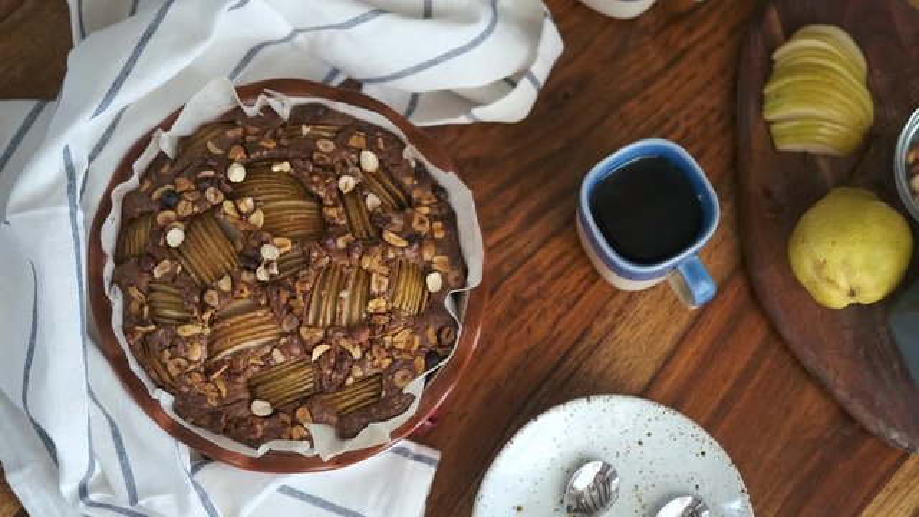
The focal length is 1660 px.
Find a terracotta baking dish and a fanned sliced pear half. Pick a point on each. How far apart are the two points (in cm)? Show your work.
Terracotta baking dish: pixel (280, 458), depth ≈ 102.8 cm
Fanned sliced pear half: pixel (819, 94), depth ≈ 111.7 cm
Gap across the image ≈ 42.3 cm
Depth gap = 111.7 − 102.8 = 8.9 cm
Total distance = √(gap across the image² + depth gap²) = √(42.3² + 8.9²) = 43.2 cm
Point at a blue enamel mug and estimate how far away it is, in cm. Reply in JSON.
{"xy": [669, 264], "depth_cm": 106.7}
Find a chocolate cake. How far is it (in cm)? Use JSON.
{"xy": [289, 273], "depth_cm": 100.5}
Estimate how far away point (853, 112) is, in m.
1.130
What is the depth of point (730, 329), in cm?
113.6
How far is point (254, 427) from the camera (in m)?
1.017
